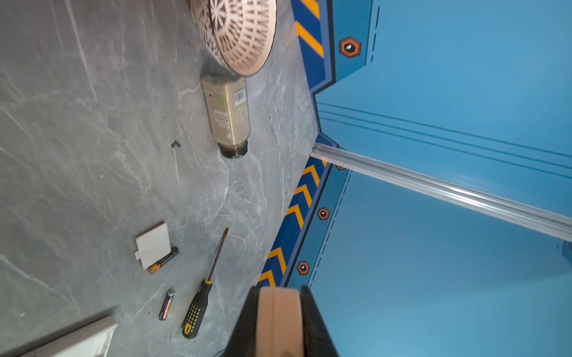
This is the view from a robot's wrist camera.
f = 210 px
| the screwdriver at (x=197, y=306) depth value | 15.2 inches |
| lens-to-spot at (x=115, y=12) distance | 6.7 inches |
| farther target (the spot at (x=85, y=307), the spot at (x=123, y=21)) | The spot at (x=85, y=307) |
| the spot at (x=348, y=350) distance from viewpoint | 26.1 inches |
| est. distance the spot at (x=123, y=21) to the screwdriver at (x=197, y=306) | 15.8 inches |
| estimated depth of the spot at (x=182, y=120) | 10.1 inches |
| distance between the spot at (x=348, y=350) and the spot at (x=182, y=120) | 30.0 inches |
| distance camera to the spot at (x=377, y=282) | 27.5 inches |
